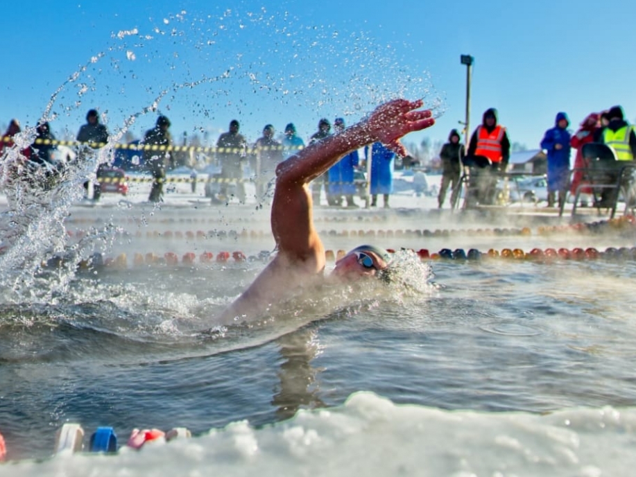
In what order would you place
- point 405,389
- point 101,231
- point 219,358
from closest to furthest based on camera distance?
point 405,389, point 219,358, point 101,231

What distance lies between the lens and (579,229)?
9412 mm

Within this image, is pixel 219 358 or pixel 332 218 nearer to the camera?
pixel 219 358

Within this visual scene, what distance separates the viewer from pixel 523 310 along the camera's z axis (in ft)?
12.1

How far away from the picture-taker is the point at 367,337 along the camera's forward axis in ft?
10.1

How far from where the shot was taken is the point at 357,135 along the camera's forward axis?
3.31 meters

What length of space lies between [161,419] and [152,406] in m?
0.13

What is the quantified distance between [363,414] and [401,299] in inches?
96.1

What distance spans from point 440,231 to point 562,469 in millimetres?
7865

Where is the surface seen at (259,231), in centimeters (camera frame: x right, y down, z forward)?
(-80, -10, 961)

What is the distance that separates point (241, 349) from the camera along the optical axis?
2.93 meters

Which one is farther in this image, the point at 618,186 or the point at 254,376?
the point at 618,186

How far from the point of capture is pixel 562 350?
2.80 m

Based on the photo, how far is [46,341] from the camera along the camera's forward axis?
121 inches

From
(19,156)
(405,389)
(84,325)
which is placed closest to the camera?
(405,389)

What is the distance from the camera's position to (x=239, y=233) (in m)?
9.64

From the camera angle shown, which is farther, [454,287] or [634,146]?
[634,146]

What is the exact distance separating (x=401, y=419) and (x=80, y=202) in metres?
14.8

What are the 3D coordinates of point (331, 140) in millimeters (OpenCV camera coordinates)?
(63, -466, 3361)

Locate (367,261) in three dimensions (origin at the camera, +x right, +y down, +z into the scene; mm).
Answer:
(274, 129, 3931)

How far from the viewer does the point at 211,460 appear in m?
1.36

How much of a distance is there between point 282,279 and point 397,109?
3.43 ft

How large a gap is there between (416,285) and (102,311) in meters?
1.78
